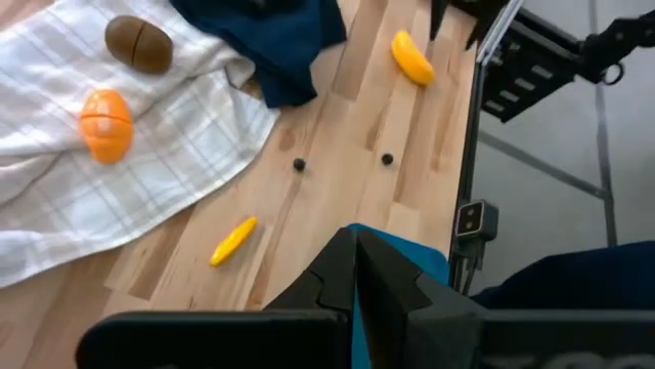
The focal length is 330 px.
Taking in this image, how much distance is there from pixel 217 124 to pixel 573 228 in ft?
6.49

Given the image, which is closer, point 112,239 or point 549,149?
point 112,239

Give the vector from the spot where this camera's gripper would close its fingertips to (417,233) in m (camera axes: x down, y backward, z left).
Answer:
(0.041, -0.326, -0.105)

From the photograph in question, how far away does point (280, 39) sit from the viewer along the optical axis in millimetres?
416

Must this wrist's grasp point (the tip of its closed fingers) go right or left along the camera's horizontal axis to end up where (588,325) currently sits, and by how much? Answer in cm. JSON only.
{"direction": "right", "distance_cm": 1.8}

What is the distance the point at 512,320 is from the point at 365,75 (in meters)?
0.50

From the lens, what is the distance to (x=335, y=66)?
1.595ft

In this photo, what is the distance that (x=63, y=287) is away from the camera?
0.30m

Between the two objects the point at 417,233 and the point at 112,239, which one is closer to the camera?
the point at 112,239

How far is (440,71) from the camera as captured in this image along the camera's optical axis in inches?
21.80

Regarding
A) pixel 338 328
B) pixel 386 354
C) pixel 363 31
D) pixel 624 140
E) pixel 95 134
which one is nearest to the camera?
pixel 338 328

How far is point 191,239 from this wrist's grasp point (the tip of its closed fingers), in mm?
288

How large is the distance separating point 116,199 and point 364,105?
0.33 meters

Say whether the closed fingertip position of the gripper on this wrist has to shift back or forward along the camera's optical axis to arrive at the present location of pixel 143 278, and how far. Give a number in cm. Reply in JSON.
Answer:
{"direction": "forward", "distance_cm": 21.4}

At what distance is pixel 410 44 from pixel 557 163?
5.885ft

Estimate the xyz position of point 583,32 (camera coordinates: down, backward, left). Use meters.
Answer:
(-1.179, -2.495, -1.934)

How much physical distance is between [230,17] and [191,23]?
0.05 metres

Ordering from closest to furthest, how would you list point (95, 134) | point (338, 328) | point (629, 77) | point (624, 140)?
point (338, 328), point (95, 134), point (624, 140), point (629, 77)

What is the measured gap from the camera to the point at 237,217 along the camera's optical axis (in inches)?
14.63

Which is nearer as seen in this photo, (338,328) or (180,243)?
(338,328)

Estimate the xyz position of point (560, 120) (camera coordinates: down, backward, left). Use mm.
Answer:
(-411, -2015, -1416)

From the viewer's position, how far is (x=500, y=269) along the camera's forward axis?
149.2 cm

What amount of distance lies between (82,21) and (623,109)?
3068mm

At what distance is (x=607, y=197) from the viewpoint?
1.92 metres

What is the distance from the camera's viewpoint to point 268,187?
0.39m

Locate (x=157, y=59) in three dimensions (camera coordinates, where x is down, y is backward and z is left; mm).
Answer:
(-140, -363, 190)

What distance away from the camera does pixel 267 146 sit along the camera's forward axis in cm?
41.1
